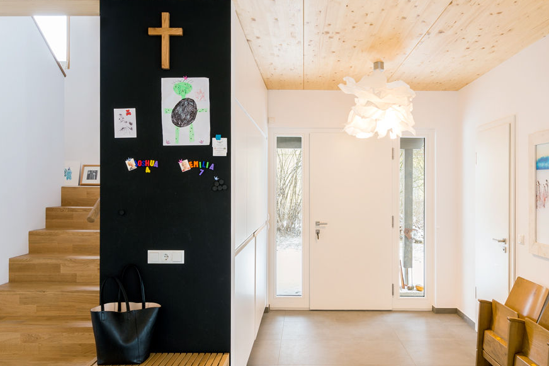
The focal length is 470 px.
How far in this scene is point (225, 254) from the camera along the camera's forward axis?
2.70m

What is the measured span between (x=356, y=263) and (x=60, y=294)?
315 cm

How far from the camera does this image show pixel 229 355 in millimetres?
2661

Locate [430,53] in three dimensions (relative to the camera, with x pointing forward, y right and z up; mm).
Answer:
(3739, 1265, 1041)

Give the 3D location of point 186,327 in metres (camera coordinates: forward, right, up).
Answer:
(2.70, -0.50, -0.83)

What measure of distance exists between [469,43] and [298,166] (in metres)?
2.44

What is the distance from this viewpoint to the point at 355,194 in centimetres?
529

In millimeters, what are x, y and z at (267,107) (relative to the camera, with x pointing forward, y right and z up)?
(5375, -57, 842)

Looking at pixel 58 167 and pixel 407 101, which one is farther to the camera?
pixel 58 167

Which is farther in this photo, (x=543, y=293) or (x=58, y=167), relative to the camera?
(x=58, y=167)

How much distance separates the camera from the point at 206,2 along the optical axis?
2.75 m

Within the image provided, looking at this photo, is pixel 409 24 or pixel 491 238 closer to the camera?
pixel 409 24

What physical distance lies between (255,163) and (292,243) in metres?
1.64

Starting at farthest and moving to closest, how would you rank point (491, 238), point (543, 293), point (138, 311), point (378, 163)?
1. point (378, 163)
2. point (491, 238)
3. point (543, 293)
4. point (138, 311)

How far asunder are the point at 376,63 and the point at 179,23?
6.11 ft

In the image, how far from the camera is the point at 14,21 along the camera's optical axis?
152 inches

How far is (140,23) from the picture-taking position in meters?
2.76

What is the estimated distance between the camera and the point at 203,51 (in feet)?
8.97

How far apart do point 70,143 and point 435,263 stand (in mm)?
4016

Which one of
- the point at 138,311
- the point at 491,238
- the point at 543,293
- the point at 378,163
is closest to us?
the point at 138,311

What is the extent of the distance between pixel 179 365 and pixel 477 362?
2.27m

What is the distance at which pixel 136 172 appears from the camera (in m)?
2.74

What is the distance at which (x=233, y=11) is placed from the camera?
2832mm
